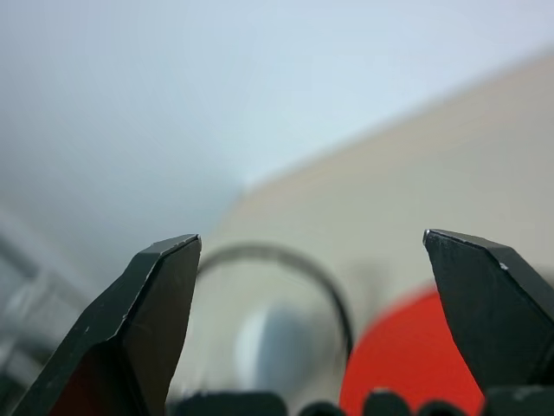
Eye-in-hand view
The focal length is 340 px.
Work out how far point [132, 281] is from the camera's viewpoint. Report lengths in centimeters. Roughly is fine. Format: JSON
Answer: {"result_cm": 7}
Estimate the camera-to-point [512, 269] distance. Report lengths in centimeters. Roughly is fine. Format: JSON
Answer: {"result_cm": 7}
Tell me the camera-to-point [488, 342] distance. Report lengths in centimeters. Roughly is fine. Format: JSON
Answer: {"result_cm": 7}
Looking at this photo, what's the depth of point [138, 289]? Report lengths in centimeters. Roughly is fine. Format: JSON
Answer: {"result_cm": 7}
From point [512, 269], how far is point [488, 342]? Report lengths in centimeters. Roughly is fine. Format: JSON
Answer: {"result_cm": 2}
